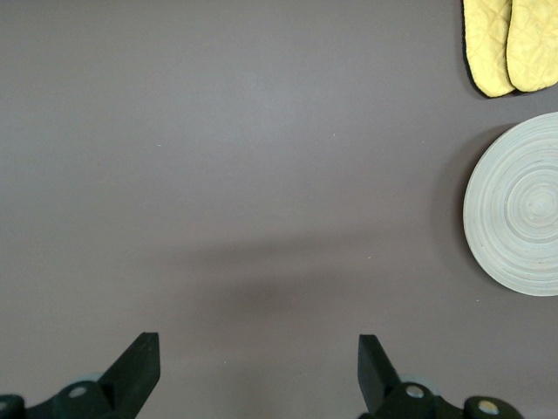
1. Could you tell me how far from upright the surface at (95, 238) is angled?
Around 90 deg
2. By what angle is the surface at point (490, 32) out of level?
Around 3 deg
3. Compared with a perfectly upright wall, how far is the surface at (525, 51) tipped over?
Around 80 deg
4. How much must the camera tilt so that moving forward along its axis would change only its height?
Around 8 deg
